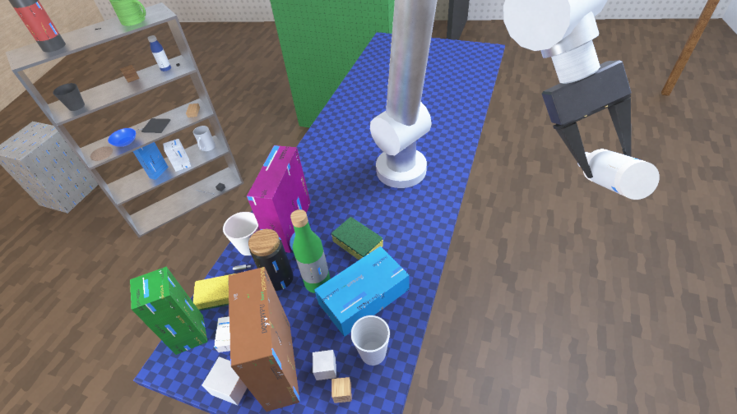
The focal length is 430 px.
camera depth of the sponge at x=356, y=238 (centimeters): 101
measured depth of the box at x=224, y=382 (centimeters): 78
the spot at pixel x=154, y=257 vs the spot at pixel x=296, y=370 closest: spot at pixel x=296, y=370
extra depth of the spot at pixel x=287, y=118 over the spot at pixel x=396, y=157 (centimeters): 151
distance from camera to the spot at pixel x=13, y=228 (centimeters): 215
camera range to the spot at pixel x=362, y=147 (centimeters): 128
